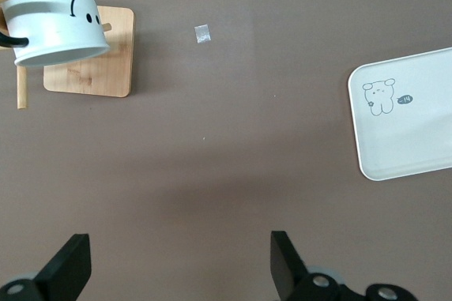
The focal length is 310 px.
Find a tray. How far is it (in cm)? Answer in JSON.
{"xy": [400, 95], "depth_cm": 55.8}
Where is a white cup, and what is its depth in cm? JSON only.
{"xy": [52, 20], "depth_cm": 27.8}
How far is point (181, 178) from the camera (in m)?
0.587
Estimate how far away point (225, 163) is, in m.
0.582
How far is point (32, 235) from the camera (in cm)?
60.8
